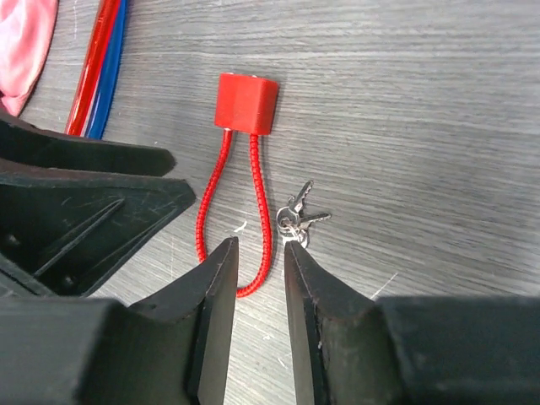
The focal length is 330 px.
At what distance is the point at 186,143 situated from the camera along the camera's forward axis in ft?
0.782

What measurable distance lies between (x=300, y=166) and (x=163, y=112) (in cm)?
12.4

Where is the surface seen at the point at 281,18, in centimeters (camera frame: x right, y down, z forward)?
(0.9, -10.7, 18.8)

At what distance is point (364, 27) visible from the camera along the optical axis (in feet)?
0.534

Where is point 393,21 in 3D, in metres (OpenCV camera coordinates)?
(0.061, -0.088, 0.155)

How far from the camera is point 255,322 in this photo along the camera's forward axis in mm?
217

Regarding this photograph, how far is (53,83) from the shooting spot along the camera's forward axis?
0.339 metres

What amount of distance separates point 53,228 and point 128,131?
0.149 metres

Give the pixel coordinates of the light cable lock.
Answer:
[245,103]

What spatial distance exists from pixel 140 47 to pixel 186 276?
0.229 m

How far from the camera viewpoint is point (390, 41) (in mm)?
157

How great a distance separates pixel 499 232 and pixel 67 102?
36.9 cm

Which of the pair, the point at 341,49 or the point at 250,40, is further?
the point at 250,40

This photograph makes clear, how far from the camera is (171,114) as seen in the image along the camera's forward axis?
0.244 meters

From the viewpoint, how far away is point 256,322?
0.216 meters

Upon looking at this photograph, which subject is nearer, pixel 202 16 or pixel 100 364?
pixel 100 364

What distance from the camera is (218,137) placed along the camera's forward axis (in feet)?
0.725

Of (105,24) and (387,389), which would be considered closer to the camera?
(387,389)
